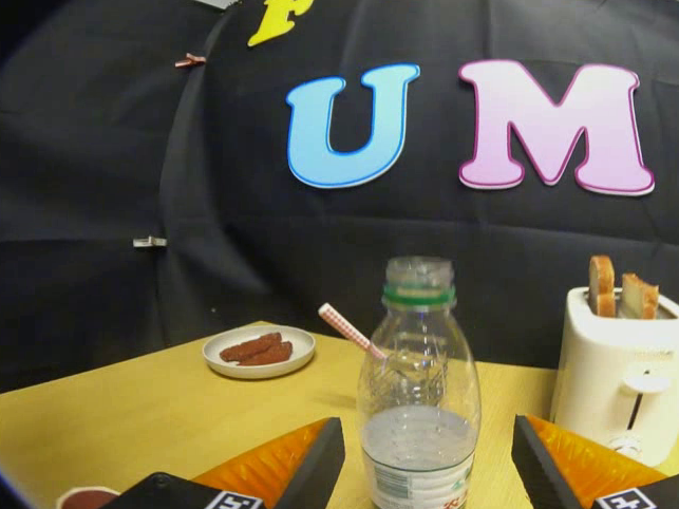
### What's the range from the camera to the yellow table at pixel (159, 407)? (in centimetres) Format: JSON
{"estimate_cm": 43.5}

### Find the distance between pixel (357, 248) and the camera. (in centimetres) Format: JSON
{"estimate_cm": 67.6}

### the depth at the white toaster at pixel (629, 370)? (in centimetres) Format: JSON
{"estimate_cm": 15.3}

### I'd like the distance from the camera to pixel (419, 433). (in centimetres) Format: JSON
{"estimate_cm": 11.3}

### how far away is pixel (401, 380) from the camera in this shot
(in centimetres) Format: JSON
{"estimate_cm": 12.0}

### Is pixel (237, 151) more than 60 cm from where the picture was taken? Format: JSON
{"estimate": true}

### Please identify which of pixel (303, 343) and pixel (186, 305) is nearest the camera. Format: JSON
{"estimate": "pixel (303, 343)"}

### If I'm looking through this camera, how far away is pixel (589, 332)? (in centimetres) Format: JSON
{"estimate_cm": 18.5}

